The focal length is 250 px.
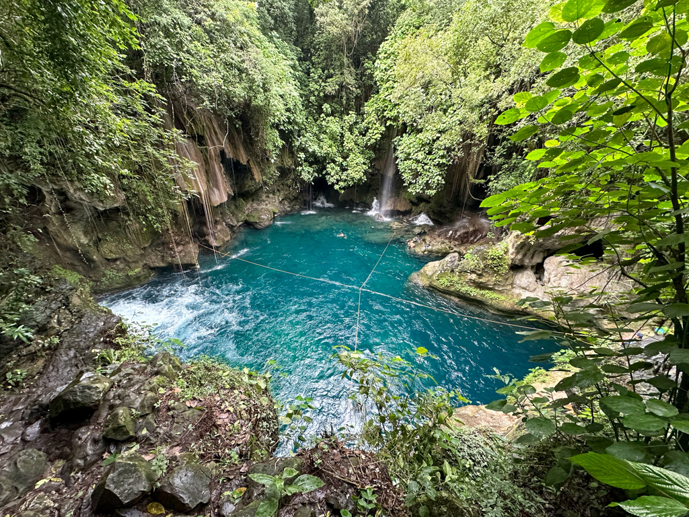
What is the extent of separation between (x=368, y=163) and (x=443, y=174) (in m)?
5.10

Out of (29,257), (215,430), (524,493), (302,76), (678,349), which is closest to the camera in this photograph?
(678,349)

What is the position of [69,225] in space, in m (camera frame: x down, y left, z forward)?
(-0.66, 5.53, 5.07)

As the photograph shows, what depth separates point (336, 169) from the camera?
13.0 meters

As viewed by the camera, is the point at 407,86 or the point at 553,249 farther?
the point at 407,86

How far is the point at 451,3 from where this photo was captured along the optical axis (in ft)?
30.5

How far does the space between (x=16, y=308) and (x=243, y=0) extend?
9513mm

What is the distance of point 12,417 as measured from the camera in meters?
2.46

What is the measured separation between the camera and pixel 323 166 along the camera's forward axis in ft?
47.6

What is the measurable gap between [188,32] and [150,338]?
6666 mm

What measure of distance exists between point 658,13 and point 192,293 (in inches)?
306

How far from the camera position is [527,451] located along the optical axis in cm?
154

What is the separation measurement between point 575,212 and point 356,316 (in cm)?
530

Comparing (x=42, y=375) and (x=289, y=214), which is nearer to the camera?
(x=42, y=375)

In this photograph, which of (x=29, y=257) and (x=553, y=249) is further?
(x=553, y=249)

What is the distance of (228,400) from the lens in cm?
298

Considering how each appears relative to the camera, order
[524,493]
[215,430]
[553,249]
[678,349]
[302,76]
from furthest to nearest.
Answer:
[302,76]
[553,249]
[215,430]
[524,493]
[678,349]

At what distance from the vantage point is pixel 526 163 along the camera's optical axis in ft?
21.7

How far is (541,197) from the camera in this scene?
129cm

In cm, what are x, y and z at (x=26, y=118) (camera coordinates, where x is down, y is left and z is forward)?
(-179, 405, 321)

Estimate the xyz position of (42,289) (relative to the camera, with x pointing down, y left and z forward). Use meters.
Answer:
(0.45, 4.35, 3.63)

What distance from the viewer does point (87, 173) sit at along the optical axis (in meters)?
3.86

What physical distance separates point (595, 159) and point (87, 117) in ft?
17.3
